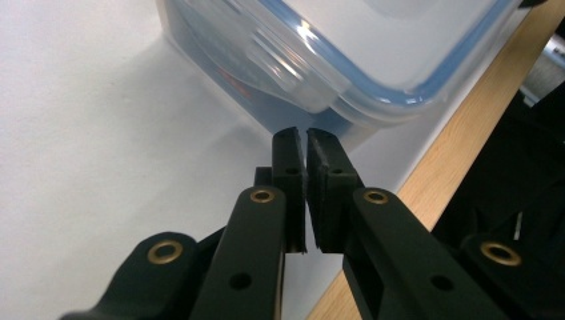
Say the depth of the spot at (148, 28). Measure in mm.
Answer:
approx. 145 mm
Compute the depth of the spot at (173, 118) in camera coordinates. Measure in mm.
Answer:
approx. 131 mm
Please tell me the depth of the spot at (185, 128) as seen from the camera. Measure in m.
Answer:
approx. 0.130 m
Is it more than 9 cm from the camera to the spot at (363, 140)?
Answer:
yep
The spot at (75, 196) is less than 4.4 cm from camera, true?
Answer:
nope
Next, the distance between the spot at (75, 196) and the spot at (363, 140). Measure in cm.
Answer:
approx. 12.8 cm
